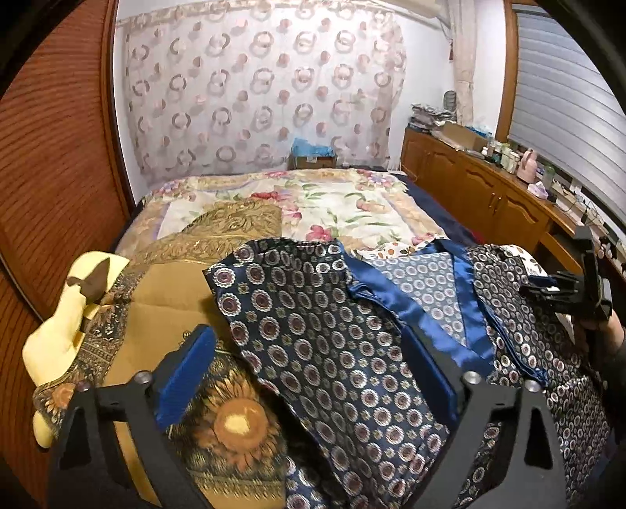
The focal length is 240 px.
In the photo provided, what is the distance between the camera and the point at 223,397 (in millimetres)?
128

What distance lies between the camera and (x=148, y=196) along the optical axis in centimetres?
106.0

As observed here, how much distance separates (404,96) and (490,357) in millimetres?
2303

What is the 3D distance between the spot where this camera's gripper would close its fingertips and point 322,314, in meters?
0.086

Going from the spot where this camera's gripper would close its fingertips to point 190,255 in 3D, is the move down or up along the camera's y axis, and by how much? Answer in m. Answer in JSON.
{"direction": "up", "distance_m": 0.042}

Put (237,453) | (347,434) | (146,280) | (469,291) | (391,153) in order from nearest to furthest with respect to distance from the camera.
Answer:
1. (237,453)
2. (347,434)
3. (146,280)
4. (469,291)
5. (391,153)

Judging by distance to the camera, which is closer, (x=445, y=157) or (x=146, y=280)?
(x=146, y=280)

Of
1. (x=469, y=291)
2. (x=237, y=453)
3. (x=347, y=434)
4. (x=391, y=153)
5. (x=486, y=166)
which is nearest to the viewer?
(x=237, y=453)

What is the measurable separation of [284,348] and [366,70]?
7.157 ft

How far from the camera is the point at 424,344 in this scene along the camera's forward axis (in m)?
0.083

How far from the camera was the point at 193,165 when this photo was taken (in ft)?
5.886

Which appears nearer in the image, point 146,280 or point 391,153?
point 146,280

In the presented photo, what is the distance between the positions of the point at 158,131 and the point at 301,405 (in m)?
2.202

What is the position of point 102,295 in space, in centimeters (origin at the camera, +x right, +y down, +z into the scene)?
(-37.1, 5.8, 31.9)

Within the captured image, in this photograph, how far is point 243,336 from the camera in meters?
0.148

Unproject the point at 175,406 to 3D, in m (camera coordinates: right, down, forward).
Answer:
(-0.044, 0.048, 0.062)

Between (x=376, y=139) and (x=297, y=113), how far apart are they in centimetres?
74.2

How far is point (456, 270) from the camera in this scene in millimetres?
306

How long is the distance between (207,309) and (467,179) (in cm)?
180.9

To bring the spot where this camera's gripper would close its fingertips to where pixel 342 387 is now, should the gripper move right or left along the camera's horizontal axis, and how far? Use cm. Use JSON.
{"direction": "right", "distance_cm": 3.0}

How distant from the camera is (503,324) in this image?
0.742 feet

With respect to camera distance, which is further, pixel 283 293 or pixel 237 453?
pixel 283 293

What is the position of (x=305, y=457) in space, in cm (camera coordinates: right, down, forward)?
(-0.1, 13.9, 13.2)

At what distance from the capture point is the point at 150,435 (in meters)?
0.040

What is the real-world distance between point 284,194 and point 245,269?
0.981 meters

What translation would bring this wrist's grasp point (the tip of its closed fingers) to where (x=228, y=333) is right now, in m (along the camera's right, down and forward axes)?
(-0.055, 0.015, 0.030)

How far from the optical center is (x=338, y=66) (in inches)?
57.50
